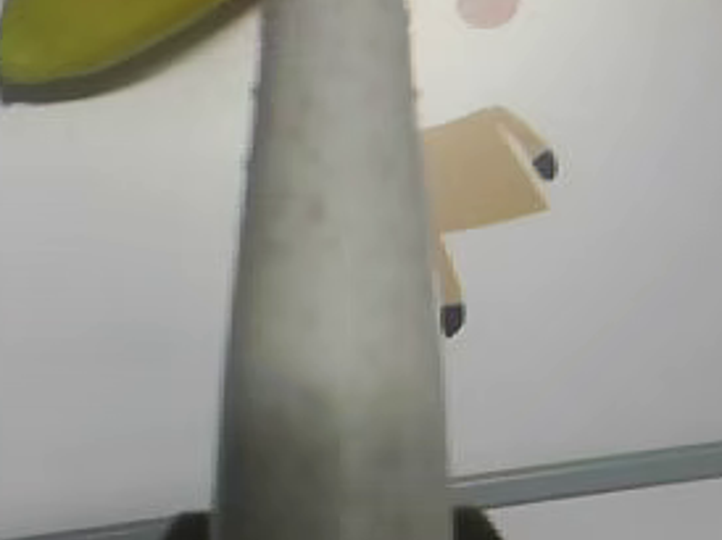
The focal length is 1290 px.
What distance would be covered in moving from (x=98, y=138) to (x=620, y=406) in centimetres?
12.6

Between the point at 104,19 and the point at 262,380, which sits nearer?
the point at 262,380

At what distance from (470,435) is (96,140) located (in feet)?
0.332

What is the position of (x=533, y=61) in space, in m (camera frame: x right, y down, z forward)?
(0.037, -0.044, 0.278)

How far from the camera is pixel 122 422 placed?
27.2 centimetres

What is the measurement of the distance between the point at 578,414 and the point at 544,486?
1.7cm

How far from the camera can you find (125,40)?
0.253 meters

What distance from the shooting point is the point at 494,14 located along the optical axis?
277 mm

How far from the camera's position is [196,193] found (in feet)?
0.894

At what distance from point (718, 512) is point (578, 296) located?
61 millimetres

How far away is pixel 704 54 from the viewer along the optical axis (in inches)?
11.10

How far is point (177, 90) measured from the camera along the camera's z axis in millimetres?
272

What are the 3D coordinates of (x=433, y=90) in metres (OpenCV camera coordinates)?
(0.015, -0.038, 0.277)

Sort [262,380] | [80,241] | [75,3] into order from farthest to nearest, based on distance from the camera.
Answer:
[80,241], [75,3], [262,380]

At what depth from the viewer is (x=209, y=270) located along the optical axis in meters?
0.273

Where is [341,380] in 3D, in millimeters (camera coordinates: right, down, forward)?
(-1, 7, 81)

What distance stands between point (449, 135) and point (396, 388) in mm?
199

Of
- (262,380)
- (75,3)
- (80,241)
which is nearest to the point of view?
(262,380)

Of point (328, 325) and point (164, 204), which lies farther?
point (164, 204)

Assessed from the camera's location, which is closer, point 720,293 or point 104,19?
point 104,19

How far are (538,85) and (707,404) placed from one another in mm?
79

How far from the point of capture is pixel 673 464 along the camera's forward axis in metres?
0.285

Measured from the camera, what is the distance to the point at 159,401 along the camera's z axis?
0.273m
